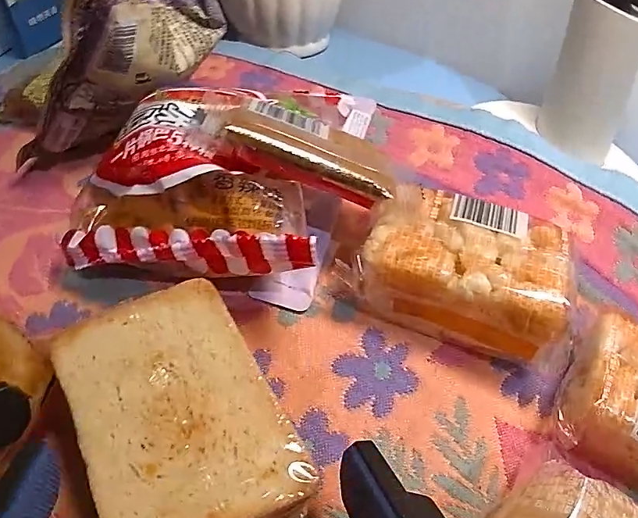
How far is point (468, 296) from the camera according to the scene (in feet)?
0.504

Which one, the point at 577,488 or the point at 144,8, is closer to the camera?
the point at 577,488

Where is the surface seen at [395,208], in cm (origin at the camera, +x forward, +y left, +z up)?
(17.2, -2.8, 1.8)

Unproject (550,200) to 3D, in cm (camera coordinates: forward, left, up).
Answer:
(20.4, -10.9, 2.9)

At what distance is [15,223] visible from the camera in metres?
0.198

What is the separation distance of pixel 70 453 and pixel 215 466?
0.063 m

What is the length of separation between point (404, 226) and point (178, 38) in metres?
0.131

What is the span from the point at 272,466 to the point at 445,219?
10.6 centimetres

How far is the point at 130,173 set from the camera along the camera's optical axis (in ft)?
0.525

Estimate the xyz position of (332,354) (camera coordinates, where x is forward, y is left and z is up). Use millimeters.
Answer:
(169, -5, -33)

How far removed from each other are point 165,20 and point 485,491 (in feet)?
0.708

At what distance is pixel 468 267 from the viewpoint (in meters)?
0.157

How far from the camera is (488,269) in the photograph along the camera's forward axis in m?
0.156

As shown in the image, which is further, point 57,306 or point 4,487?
point 57,306

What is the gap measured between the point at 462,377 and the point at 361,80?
7.34 inches

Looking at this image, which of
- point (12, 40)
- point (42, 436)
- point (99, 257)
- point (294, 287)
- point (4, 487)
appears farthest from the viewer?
point (12, 40)

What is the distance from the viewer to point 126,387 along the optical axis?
116 mm

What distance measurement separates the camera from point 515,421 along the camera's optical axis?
157 millimetres

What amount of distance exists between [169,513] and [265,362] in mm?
73

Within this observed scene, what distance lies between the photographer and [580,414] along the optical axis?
0.444ft

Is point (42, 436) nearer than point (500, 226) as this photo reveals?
Yes

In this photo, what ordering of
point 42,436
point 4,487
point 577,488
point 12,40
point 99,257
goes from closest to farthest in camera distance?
point 4,487, point 577,488, point 42,436, point 99,257, point 12,40

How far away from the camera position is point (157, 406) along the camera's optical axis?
0.114 metres
